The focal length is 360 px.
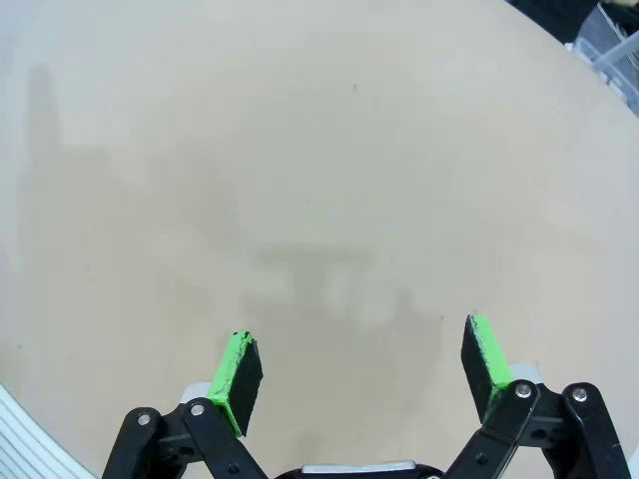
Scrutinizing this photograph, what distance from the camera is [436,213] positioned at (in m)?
0.260

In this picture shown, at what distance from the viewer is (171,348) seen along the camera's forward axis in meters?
0.250

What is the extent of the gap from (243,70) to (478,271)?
247 mm

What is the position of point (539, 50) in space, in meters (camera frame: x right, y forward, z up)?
(0.229, 0.279, 0.202)

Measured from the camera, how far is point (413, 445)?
24.0cm

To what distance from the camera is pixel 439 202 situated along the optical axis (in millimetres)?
261

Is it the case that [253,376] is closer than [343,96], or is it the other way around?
[253,376]

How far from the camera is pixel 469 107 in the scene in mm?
270

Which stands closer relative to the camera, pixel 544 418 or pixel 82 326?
pixel 544 418

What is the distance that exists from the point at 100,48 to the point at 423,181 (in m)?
0.331

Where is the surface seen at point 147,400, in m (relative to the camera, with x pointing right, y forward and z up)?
(-0.127, 0.245, -0.116)

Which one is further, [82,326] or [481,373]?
[82,326]

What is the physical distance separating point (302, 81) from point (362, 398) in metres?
0.248

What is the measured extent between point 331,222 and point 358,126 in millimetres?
79

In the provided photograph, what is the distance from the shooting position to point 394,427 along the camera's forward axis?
0.242 m

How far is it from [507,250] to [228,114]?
24.4 centimetres

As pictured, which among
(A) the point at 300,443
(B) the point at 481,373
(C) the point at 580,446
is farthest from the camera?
(A) the point at 300,443

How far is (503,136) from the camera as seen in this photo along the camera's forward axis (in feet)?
0.876

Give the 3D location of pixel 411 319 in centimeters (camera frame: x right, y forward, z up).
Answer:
(7.1, 25.1, -5.0)

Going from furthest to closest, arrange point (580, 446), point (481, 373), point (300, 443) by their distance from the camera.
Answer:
1. point (300, 443)
2. point (481, 373)
3. point (580, 446)

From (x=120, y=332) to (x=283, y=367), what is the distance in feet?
0.425

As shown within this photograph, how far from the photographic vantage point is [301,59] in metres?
0.275

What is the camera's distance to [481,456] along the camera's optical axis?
6.3 centimetres
